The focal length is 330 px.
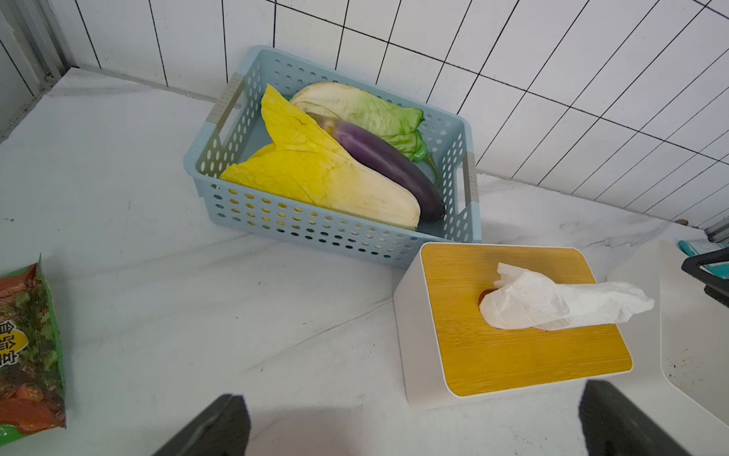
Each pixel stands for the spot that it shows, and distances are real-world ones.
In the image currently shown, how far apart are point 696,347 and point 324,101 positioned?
1.913 feet

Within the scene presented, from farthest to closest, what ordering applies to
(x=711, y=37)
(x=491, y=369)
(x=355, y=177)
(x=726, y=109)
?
(x=726, y=109)
(x=711, y=37)
(x=355, y=177)
(x=491, y=369)

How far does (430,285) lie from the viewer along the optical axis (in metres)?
0.29

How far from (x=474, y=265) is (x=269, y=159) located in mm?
211

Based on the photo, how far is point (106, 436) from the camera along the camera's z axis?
0.875 feet

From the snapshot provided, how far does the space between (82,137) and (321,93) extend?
0.836 ft

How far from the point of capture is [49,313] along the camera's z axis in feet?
0.92

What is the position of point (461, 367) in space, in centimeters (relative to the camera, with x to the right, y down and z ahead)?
(7.8, 10.3, 26.2)

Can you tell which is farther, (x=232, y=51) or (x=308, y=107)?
(x=232, y=51)

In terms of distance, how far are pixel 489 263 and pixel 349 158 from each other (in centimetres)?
17.2

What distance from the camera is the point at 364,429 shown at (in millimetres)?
309

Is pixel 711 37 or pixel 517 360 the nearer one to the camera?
pixel 517 360

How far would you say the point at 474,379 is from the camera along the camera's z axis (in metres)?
0.26

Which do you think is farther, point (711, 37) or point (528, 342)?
point (711, 37)

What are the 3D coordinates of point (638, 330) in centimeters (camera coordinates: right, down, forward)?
(32.0, 11.2, 36.5)

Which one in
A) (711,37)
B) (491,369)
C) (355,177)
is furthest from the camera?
(711,37)

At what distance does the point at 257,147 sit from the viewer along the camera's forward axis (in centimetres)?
42.4

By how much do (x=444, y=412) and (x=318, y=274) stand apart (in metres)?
0.18

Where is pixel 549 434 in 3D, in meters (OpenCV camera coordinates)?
(0.199, 0.206, 0.347)

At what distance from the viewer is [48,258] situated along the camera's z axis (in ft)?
1.04

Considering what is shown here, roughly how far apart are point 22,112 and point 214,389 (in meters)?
0.39

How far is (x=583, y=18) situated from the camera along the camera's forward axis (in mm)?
367

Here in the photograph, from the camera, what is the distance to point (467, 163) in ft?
1.32
